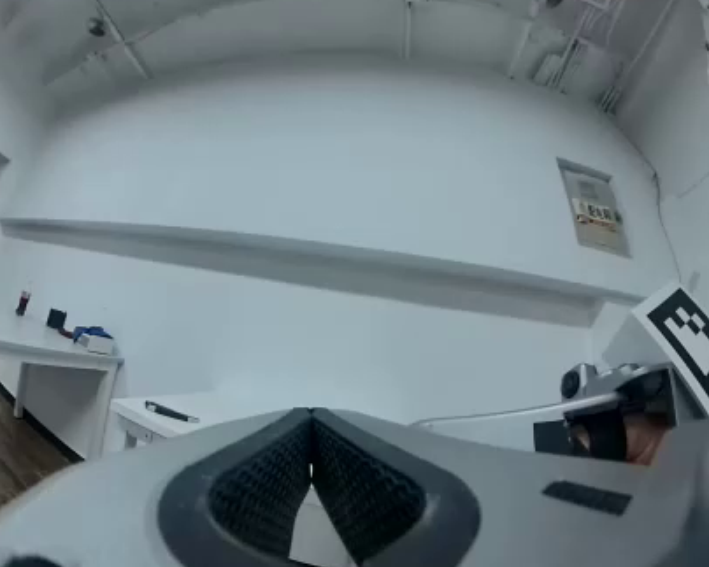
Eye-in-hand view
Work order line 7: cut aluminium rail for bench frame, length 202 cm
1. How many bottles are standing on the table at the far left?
One bottle
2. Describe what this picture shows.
A wide-angle view past a gripper's dark, textured fingers shows a white-walled room with white tables, a few small objects and a black-and-white marker on the right.
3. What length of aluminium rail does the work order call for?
The work order calls for a length of 202 cm.
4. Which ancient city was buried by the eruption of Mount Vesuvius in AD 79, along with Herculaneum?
Pompeii
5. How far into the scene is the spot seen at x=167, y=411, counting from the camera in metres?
0.55
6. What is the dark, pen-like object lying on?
It is lying on a white table.
